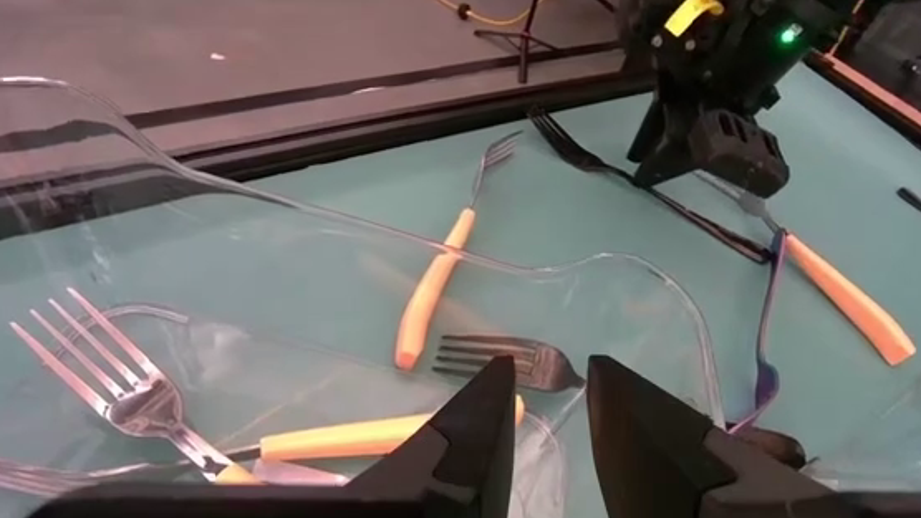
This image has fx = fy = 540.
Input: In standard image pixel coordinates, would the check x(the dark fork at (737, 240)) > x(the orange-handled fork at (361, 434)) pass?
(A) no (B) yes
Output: (B)
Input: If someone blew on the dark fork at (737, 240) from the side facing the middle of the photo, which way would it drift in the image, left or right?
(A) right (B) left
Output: (A)
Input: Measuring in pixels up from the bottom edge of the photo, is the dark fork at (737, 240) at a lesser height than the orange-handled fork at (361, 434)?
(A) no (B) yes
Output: (A)
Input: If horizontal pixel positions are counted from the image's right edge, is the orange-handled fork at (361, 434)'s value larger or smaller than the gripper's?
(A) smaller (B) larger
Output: (B)
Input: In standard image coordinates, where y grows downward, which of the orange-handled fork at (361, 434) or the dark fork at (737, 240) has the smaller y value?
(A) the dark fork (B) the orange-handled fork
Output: (A)
